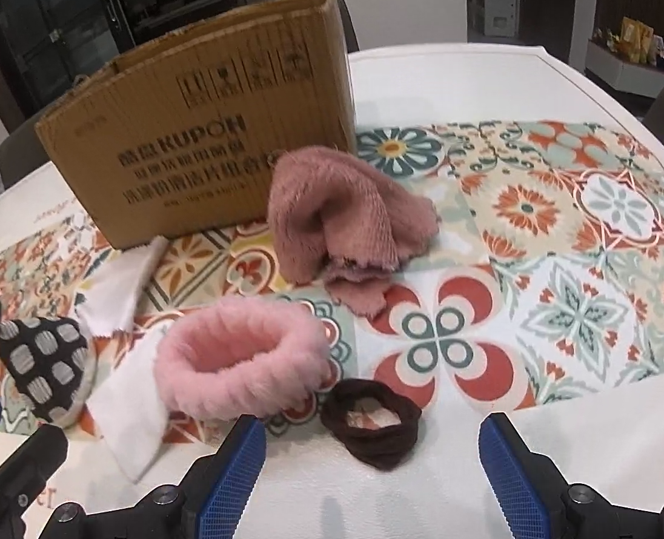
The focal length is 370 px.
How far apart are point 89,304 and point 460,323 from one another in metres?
0.30

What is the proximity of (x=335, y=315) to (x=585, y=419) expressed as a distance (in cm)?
15.7

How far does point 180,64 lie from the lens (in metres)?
0.19

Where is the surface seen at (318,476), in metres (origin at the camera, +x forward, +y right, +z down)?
(0.165, -0.009, 0.101)

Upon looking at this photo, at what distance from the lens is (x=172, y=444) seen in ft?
0.62

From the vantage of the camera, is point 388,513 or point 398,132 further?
point 398,132

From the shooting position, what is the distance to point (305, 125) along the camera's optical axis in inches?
8.88

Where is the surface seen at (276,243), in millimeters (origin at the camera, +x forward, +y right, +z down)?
(232, -35, -16)

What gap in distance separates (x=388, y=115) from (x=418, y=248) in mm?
209

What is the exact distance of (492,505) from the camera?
13.7 cm

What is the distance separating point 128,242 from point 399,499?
0.983 ft

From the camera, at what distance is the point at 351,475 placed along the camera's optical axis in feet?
0.53

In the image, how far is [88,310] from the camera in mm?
275

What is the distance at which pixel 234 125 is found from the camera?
22.5 cm

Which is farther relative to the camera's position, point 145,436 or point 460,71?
point 460,71

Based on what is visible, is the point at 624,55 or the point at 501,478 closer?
the point at 501,478

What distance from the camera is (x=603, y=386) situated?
159mm

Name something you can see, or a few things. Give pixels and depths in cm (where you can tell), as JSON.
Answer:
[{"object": "dark brown scrunchie", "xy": [371, 428]}, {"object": "patterned tile runner", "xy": [578, 242], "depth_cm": 22.4}, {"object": "dusty pink towel", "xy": [348, 218], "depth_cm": 22.0}]
